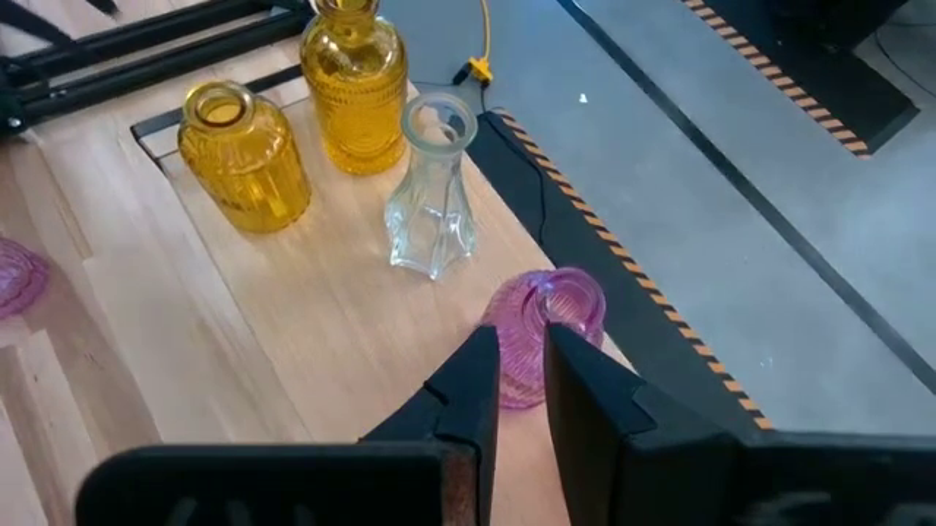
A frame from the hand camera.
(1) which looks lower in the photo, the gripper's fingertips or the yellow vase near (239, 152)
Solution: The gripper's fingertips.
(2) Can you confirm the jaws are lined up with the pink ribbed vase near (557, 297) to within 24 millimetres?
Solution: No.
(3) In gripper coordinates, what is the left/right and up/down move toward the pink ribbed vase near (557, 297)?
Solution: Right: 23 millimetres; down: 28 millimetres.
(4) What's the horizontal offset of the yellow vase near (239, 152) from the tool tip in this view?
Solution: Left: 141 millimetres.
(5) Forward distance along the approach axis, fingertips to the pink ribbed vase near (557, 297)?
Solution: Approximately 86 millimetres.
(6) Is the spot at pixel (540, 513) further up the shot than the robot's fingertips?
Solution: No.
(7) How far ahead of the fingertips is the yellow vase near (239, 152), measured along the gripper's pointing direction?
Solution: Approximately 164 millimetres.
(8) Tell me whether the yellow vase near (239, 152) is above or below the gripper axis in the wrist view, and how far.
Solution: Up: 23 millimetres.
